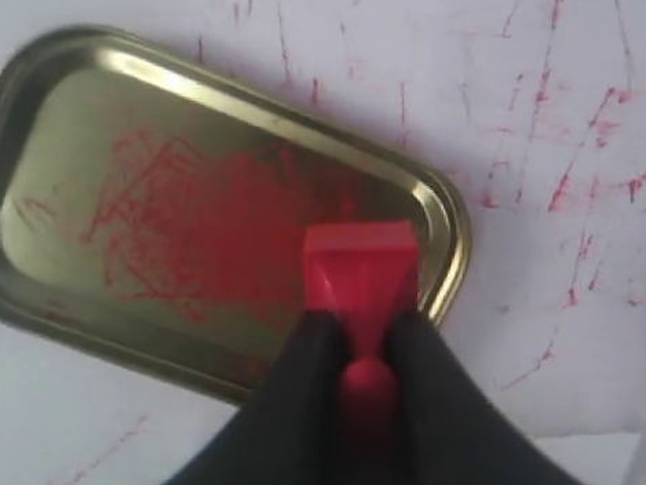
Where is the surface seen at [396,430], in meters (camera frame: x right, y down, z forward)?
(0.011, 0.028, 0.101)

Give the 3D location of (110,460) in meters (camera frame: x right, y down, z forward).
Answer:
(-0.061, 0.063, 0.206)

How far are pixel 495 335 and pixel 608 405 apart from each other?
44mm

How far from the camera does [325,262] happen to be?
0.377ft

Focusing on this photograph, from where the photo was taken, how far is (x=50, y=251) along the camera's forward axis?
0.192m

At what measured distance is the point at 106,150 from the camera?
0.612ft

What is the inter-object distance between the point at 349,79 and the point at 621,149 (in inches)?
3.26

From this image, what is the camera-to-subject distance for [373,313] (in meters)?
0.113

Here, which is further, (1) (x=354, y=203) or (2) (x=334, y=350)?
(1) (x=354, y=203)

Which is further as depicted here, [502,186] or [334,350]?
[502,186]

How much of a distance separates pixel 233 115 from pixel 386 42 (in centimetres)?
4.7

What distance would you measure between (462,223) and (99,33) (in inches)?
4.36

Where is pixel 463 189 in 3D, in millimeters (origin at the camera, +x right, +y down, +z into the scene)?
(41, -15, 195)

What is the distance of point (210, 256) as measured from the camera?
194 mm

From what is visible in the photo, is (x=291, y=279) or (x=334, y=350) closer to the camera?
(x=334, y=350)

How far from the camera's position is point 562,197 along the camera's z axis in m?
0.197

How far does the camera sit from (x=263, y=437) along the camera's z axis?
0.265ft

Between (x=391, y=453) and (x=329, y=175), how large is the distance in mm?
101

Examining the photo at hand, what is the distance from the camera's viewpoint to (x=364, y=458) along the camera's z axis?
104 millimetres

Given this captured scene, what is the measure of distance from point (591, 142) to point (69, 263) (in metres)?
0.152

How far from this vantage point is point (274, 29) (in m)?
0.183
